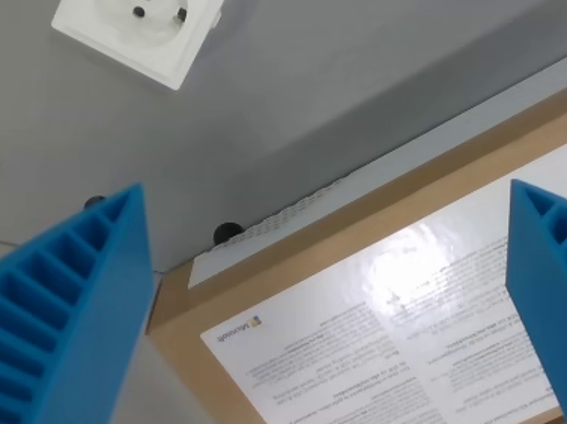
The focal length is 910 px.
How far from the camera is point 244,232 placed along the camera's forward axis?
1.612 feet

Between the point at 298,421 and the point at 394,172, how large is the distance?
0.458ft

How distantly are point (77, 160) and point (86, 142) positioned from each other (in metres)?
0.012

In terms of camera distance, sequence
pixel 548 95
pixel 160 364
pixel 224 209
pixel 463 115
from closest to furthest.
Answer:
1. pixel 548 95
2. pixel 463 115
3. pixel 224 209
4. pixel 160 364

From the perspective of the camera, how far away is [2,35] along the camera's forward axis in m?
0.454

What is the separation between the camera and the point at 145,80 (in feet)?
1.511

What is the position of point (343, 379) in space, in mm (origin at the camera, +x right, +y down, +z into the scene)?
(31, 85, 461)

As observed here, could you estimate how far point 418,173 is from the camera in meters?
0.430

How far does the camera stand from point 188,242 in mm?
500

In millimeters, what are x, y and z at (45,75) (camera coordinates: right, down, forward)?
(-119, -68, 462)

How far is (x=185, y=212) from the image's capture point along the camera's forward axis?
1.617 ft

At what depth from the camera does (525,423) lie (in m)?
0.468

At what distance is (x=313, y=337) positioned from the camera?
1.480ft

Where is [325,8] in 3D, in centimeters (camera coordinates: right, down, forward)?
(2.1, -9.9, 44.1)

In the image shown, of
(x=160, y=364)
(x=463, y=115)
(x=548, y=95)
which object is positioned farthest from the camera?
(x=160, y=364)

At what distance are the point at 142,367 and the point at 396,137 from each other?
0.201 m

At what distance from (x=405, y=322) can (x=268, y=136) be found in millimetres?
119

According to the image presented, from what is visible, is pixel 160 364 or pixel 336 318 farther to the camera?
pixel 160 364

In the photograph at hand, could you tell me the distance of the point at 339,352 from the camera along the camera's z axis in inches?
17.87

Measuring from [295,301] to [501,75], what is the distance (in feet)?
0.502

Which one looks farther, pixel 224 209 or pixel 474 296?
pixel 224 209

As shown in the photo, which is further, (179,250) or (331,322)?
(179,250)
